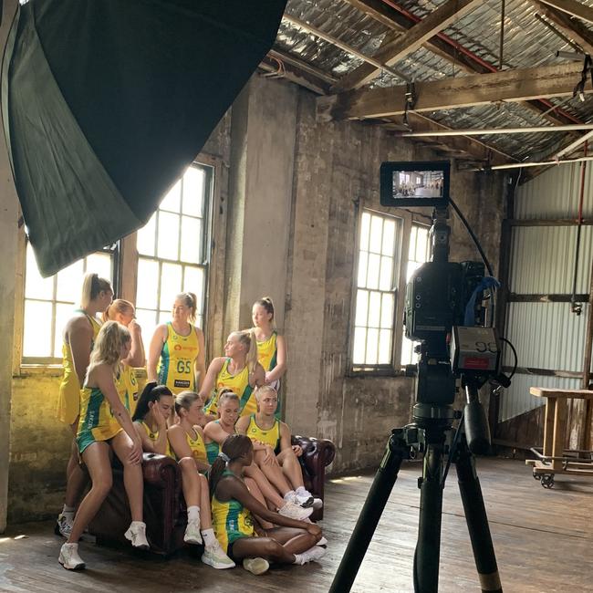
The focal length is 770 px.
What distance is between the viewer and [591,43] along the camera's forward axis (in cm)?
667

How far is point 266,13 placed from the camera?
833 millimetres

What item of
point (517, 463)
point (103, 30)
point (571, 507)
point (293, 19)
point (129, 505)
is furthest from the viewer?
point (517, 463)

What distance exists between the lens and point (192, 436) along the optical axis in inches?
186

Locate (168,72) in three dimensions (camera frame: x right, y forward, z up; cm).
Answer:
(-14, 81, 24)

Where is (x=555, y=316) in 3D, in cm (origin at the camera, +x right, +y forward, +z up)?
(320, 950, -24)

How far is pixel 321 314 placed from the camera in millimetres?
7230

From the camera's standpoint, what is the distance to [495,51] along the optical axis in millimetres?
7039

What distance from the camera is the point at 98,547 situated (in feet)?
14.6

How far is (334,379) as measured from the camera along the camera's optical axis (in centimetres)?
746

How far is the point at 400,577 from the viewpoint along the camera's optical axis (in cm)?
417

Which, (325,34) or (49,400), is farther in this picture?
(325,34)

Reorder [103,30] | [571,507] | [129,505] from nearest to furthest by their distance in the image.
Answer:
[103,30] < [129,505] < [571,507]

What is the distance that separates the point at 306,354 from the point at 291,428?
69 cm

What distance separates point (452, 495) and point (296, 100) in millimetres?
3721

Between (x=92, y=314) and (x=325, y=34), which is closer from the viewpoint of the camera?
(x=92, y=314)

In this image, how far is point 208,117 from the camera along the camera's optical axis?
82cm

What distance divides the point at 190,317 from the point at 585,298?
225 inches

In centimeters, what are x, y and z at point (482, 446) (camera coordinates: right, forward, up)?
(43, 178, -35)

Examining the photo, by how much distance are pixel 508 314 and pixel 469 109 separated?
2.93m

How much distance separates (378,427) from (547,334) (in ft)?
9.20

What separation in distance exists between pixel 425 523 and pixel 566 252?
799cm

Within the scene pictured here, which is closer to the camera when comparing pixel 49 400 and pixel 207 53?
pixel 207 53
